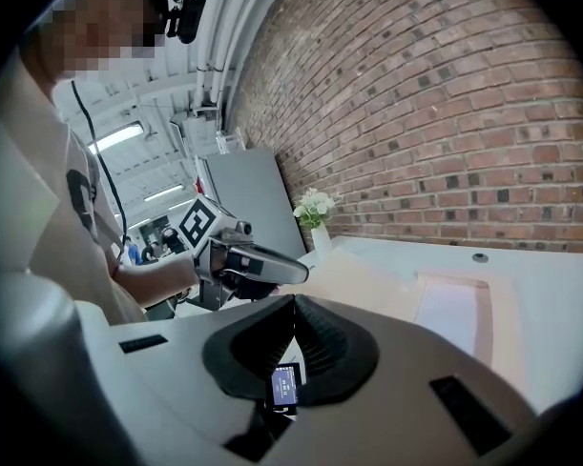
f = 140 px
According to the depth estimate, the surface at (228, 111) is 170.8 cm from the camera.
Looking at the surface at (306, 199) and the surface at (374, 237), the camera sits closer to the surface at (306, 199).
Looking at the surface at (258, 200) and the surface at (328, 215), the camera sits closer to the surface at (328, 215).
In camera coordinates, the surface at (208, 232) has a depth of 16.7 cm.
